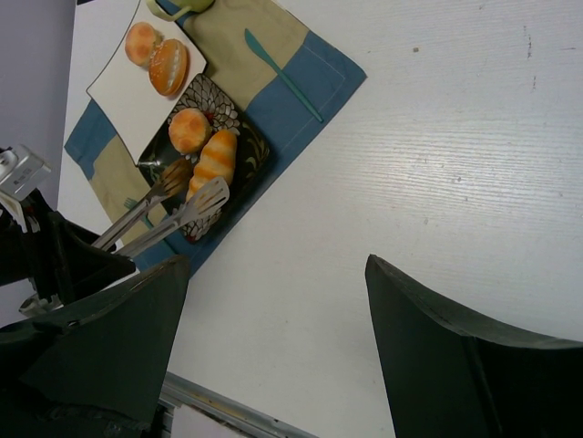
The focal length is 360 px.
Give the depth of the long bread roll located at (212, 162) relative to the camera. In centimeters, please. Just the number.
48.6
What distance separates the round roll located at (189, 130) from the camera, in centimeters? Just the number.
50.8
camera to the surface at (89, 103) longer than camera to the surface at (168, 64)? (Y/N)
Y
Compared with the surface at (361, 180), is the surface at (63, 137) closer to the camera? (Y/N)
N
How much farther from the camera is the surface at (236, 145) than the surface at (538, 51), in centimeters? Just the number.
15.5
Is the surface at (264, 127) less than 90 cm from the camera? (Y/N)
Y
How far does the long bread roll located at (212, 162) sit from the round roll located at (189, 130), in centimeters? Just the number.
6.7
